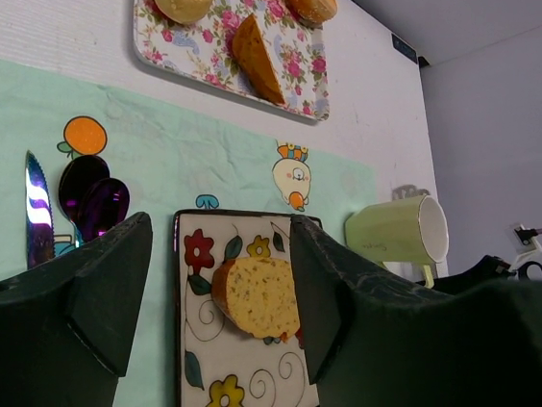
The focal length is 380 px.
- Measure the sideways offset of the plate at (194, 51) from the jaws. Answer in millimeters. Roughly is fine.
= left: 38
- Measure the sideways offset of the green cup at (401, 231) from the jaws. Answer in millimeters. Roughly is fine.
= right: 207
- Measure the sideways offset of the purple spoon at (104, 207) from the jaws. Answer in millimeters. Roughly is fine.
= left: 94
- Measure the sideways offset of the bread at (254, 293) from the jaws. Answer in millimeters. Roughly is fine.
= right: 25
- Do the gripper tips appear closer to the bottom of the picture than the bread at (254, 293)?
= no
